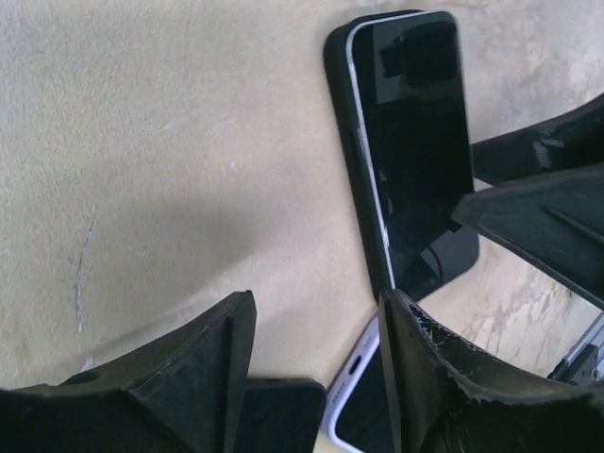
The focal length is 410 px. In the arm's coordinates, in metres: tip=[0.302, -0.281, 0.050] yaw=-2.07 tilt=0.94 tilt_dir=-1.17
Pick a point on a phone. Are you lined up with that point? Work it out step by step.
Phone: at (393, 54)
Going straight down, the gripper lands at: (265, 278)
Offset right in the picture ≈ 0.060 m
Offset up in the picture ≈ 0.100 m
Picture right, in the arm's axes = (cos(yaw), sin(yaw)) = (cos(-2.07), sin(-2.07)) = (-0.479, -0.878)
Picture up, in the arm's axes = (-sin(yaw), cos(yaw)) = (0.878, -0.479)
Move = offset right * picture right + offset up * picture up = 0.060 * (-0.479, -0.878) + 0.100 * (0.878, -0.479) = (0.059, -0.101) m
Target = tip + move = (0.302, -0.281) + (0.059, -0.101) = (0.361, -0.382) m
Length of the move = sqrt(0.059^2 + (-0.101)^2) = 0.117 m
Lined up (within 0.02 m)? 0.117 >= 0.02, so no
